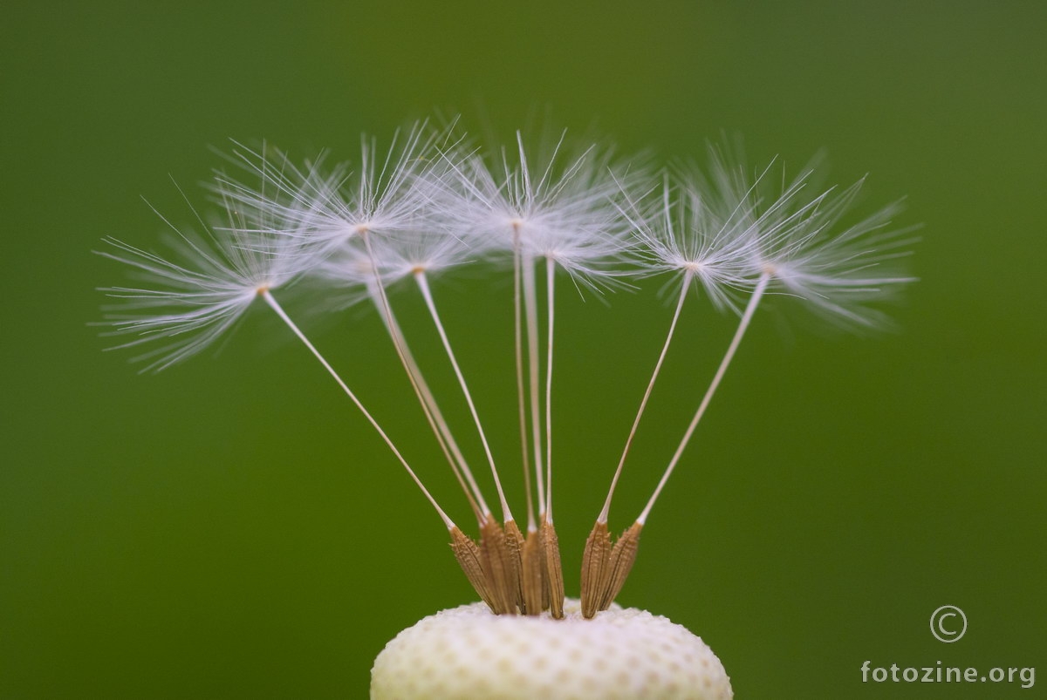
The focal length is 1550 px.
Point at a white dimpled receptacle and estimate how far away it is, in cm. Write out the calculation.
Position in the image: (546, 659)
Edges: (377, 659), (722, 665)
Apparent size = sqrt((722 - 377)^2 + (665 - 659)^2) = 345 px
Real size ≈ 1.1 cm
Depth = focal length * real size / apparent size = 1550 * 1.1 / 345 = 4.9 cm
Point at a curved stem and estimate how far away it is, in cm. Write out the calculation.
Position in the image: (710, 390)
Edges: (640, 524), (769, 275)
Apparent size = sqrt((769 - 640)^2 + (524 - 275)^2) = 280 px
Real size ≈ 1.0 cm
Depth = focal length * real size / apparent size = 1550 * 1.0 / 280 = 5.5 cm
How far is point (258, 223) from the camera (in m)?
0.061
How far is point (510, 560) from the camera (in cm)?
5.4
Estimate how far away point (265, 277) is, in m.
0.061
